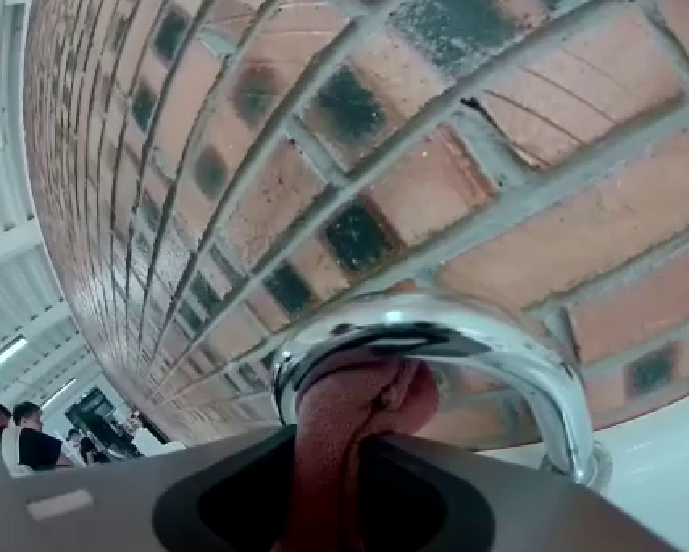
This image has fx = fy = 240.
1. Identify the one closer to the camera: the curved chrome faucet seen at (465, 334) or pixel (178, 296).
the curved chrome faucet seen at (465, 334)
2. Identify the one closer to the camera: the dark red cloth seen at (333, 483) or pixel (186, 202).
the dark red cloth seen at (333, 483)
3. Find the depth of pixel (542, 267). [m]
approx. 0.115 meters
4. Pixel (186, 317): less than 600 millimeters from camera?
yes
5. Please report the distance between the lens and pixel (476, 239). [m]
approx. 0.126 meters
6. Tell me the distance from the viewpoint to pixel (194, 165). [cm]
approx. 18.4 centimeters
